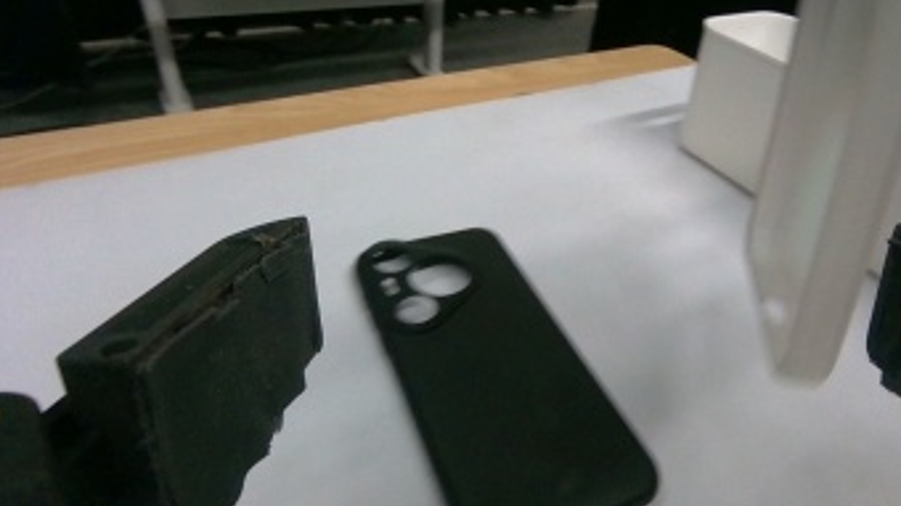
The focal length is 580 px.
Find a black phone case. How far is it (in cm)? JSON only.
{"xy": [541, 464], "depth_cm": 21.0}
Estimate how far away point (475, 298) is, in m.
0.272
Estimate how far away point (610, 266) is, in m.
0.320
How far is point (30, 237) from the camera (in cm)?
27.6
